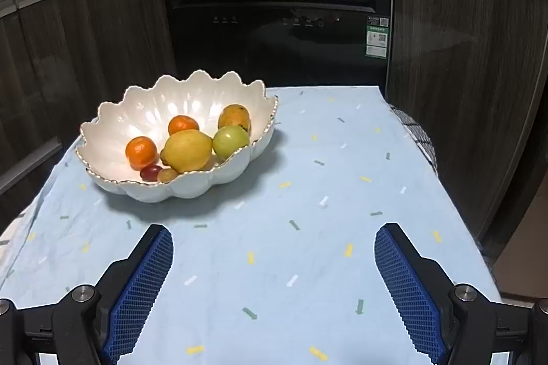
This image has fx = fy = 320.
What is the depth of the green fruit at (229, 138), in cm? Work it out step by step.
True size ≈ 4.7 cm
Edge pixels: (214, 150), (244, 129)
Size in pixels = sqrt((244 - 214)^2 + (150 - 129)^2) = 37 px
Distance from the camera = focal length * true size / size in pixels = 320 * 4.7 / 37 = 40.6 cm
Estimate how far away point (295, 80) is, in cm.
73.0
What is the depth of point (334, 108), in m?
0.53
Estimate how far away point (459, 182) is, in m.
0.65
